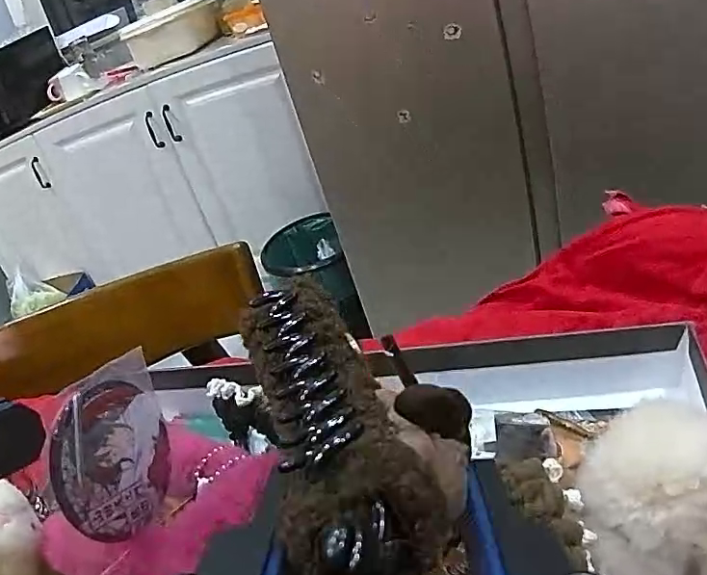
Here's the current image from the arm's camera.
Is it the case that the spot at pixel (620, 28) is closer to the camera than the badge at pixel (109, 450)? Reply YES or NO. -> NO
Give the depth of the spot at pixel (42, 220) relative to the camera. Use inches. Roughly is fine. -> Roughly 69in.
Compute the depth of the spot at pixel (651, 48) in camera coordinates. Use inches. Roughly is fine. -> Approximately 35in.
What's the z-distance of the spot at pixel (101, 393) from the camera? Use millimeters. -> Looks like 187mm.
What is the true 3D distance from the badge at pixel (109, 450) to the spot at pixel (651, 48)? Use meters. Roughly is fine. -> About 1.03m, straight-line.
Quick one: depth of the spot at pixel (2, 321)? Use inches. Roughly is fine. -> It's about 80in away.
